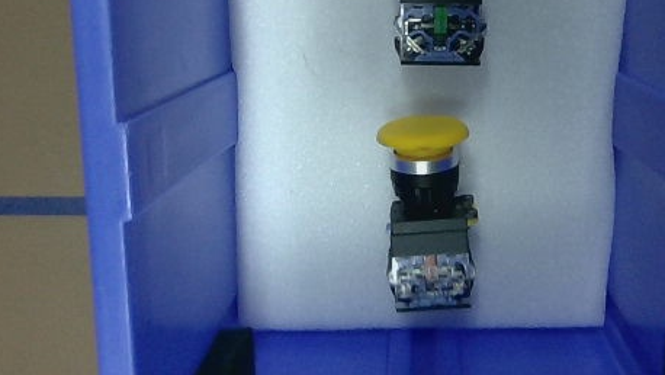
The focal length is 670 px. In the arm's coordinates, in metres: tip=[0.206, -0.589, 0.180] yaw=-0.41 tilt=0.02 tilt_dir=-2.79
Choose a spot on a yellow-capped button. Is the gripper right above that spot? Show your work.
Yellow-capped button: pixel (427, 137)
Where the gripper would land: (448, 200)
Error right in the picture ≈ -0.008 m
Error up in the picture ≈ 0.027 m
Picture right, in the arm's axes = (cos(yaw), sin(yaw)) = (cos(-0.41), sin(-0.41)) = (0.917, -0.399)
Picture up, in the arm's axes = (-sin(yaw), cos(yaw)) = (0.399, 0.917)
Move = error right · picture right + error up · picture up = -0.008 · (0.917, -0.399) + 0.027 · (0.399, 0.917) = (0.003, 0.028) m
New position = tip + move = (0.206, -0.589) + (0.003, 0.028) = (0.209, -0.561) m
Distance to move = √(0.003² + 0.028²) = 0.028 m
Lined up (within 0.02 m)? 0.028 ≥ 0.02, so no
